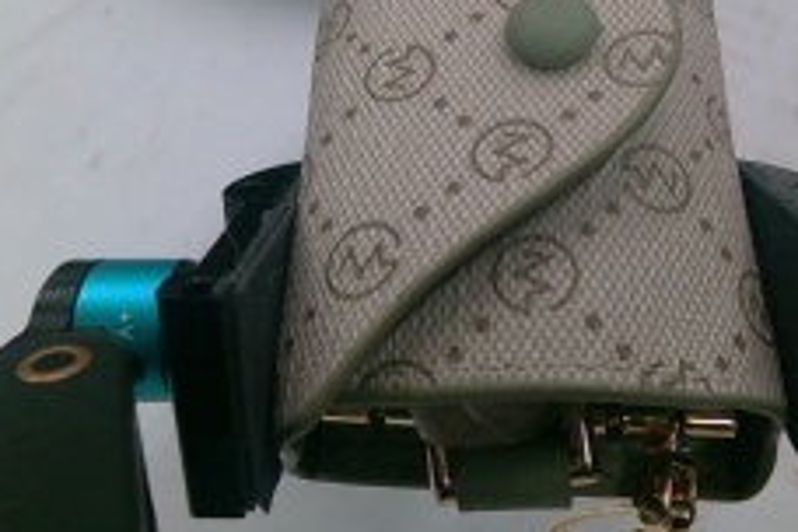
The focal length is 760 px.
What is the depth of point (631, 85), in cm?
8.5
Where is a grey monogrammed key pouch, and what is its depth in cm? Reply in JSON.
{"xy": [523, 274], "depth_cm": 8.0}
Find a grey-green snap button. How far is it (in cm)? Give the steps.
Pixel: (551, 22)
Endpoints: (505, 29), (600, 29)
Apparent span = 600 - 505 = 95 px
Physical span ≈ 1.1 cm
Depth = focal length · physical span / apparent span = 760 · 1.1 / 95 = 8.8 cm
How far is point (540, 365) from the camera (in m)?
0.077
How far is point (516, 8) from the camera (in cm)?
8.8
